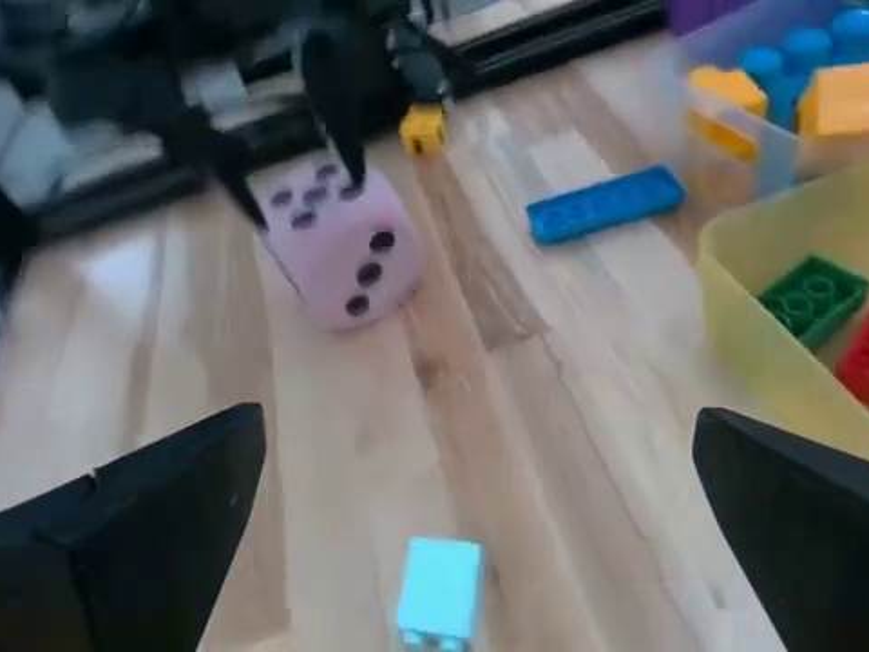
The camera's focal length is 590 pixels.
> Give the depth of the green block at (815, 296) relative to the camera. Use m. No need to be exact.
The green block at (815, 296) sits about 0.29 m away.
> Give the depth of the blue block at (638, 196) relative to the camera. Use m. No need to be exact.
The blue block at (638, 196) sits about 0.38 m away.
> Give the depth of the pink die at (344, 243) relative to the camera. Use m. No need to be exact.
The pink die at (344, 243) sits about 0.34 m away.
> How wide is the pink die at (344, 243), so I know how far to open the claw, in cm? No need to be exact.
8 cm, roughly.
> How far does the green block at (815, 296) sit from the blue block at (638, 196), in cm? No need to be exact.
roughly 13 cm
